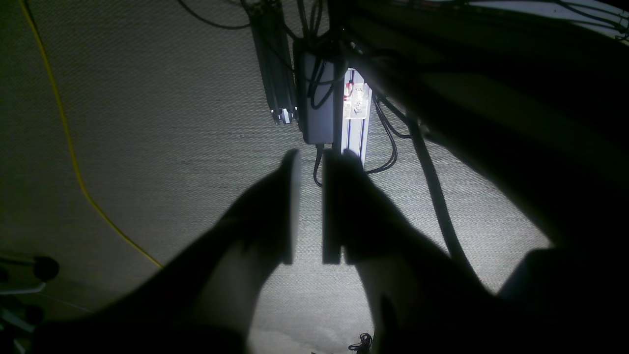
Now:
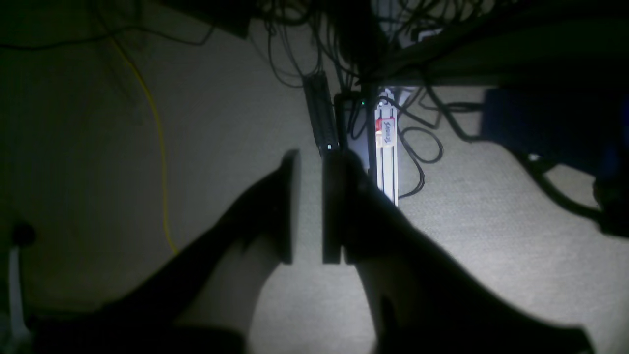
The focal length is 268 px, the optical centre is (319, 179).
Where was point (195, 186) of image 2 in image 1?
[116, 143]
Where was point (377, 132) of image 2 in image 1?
[346, 101]
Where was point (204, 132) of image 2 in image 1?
[115, 75]
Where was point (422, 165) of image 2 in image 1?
[397, 139]
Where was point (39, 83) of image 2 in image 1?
out of view
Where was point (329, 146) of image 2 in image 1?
[285, 111]
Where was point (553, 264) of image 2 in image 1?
[508, 242]
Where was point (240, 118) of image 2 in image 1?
[163, 61]
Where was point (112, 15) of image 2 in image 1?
out of view
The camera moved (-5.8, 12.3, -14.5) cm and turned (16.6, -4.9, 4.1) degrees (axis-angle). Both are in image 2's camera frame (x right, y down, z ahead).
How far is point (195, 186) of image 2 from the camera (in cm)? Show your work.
Same point in image 1: (116, 143)
Lens distortion: small
Corrected for the turn = (116, 143) rotated by (-16.6, 4.9, -4.1) degrees = (149, 234)
Disparity in y = 234 - 186 = 48 px
Pixels from centre = 234 - 179 = 55 px
Depth = (focal length * move down - pixels from centre * move ahead) / disparity = (268 * 12.3 - 55 * (-14.5)) / 48 = (3296.4 - (-797.5)) / 48 = 4093.9 / 48 = 85.3 cm
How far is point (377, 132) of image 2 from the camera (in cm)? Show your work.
Same point in image 1: (346, 101)
Lens distortion: small
Corrected for the turn = (346, 101) rotated by (-16.6, 4.9, -4.1) degrees = (365, 178)
Disparity in y = 178 - 132 = 46 px
Pixels from centre = 178 - 179 = -1 px
Depth = (focal length * move down - pixels from centre * move ahead) / disparity = (268 * 12.3 - (-1) * (-14.5)) / 46 = (3296.4 - 14.5) / 46 = 3281.9 / 46 = 71.3 cm
